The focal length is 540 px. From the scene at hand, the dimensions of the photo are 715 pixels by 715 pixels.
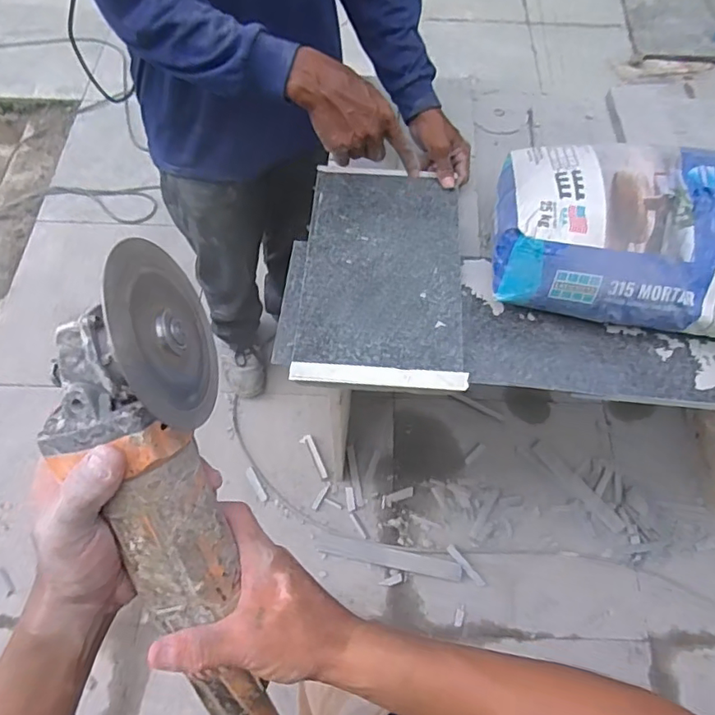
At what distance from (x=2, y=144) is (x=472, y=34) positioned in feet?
5.982

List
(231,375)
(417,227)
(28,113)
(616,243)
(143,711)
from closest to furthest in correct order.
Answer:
(616,243) → (417,227) → (143,711) → (231,375) → (28,113)

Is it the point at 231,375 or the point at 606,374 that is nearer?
the point at 606,374

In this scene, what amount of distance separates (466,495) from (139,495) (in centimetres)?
116.8

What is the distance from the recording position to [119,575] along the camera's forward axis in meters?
0.322

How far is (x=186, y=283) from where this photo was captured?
1.084ft

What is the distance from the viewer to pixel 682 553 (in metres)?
1.296

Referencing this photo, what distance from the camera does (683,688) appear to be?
46.50 inches

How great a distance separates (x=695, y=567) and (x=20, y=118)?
2525mm

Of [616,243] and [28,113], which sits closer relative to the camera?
[616,243]

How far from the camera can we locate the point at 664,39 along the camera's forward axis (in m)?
2.048

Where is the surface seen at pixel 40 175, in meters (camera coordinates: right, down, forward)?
(-1.067, -0.613, 1.806)

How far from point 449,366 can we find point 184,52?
0.471 m

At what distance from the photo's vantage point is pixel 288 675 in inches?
12.45

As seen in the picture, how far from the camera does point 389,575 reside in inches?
50.38

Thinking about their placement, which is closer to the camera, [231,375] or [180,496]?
[180,496]

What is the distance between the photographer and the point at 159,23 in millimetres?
575

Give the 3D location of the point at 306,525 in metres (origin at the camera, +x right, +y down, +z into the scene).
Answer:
(-0.126, 0.418, 1.334)

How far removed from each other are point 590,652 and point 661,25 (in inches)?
85.64

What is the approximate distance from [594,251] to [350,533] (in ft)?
3.049

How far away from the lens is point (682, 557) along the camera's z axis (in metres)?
1.295

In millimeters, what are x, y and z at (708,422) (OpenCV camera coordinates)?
(884, 165, 1352)

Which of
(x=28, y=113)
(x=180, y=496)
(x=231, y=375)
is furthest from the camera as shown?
(x=28, y=113)
